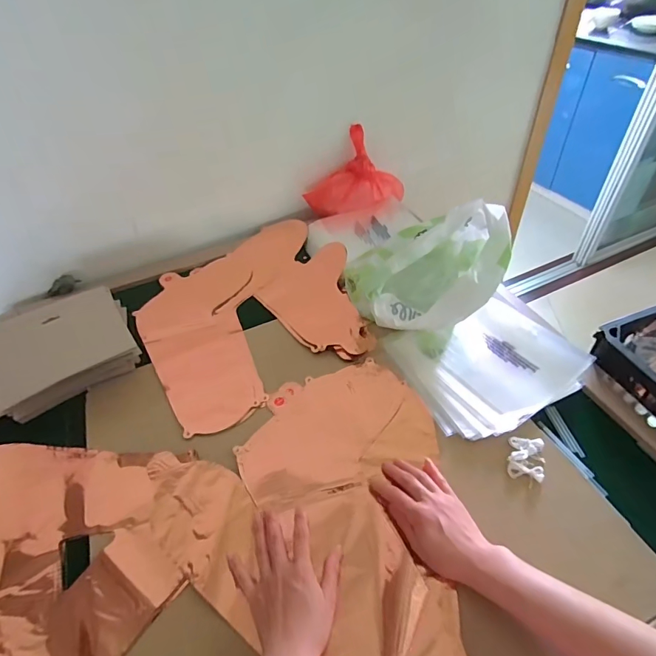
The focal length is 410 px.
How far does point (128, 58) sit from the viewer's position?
29.43 inches

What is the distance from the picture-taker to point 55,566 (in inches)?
19.43

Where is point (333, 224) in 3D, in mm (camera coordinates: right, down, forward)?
(13, -235, 932)

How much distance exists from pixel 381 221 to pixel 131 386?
60.5 cm

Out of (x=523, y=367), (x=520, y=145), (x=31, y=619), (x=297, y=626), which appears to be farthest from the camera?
(x=520, y=145)

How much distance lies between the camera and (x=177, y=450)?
0.581 m

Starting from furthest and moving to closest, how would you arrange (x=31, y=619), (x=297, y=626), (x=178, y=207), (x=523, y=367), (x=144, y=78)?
(x=178, y=207) → (x=144, y=78) → (x=523, y=367) → (x=31, y=619) → (x=297, y=626)

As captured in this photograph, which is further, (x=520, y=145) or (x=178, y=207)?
(x=520, y=145)

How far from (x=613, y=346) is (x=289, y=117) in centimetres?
78.0

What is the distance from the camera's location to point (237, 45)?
82.4 cm

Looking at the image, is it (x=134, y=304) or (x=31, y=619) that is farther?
(x=134, y=304)

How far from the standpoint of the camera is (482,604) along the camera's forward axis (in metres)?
0.441

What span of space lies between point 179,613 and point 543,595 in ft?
1.241

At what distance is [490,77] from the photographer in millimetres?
1051

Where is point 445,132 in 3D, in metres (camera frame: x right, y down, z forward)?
(0.324, -0.538, 1.135)

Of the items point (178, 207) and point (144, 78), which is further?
point (178, 207)

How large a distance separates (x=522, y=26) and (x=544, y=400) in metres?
0.922

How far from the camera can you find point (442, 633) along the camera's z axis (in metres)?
0.425

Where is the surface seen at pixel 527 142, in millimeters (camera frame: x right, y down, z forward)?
(591, -548, 1221)

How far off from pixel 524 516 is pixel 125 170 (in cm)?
89.4

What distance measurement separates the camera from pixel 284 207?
975 millimetres

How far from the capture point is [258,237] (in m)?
0.922

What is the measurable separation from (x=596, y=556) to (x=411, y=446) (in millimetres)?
235
